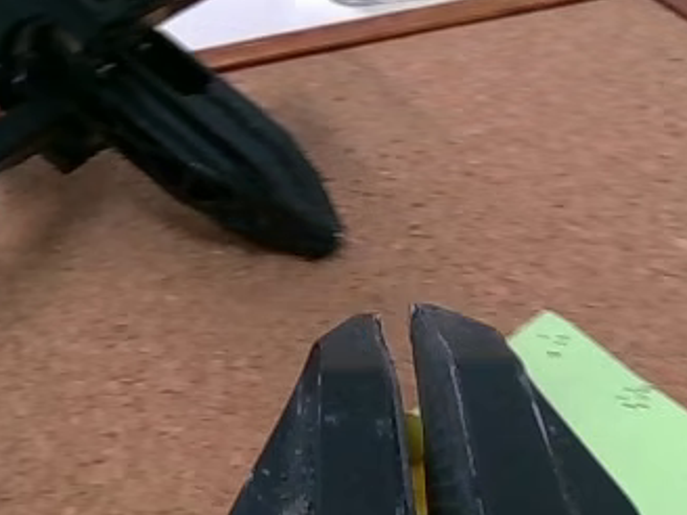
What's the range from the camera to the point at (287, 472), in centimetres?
Maybe 7.0 centimetres.

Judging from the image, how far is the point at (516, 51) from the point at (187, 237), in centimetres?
Just about 14.9 centimetres.

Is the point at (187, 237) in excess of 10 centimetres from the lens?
yes

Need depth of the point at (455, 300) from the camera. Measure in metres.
0.204 metres or so.

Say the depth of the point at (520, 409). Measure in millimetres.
Depth: 75 millimetres.

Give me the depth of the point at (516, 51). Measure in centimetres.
Depth: 30.3 centimetres.

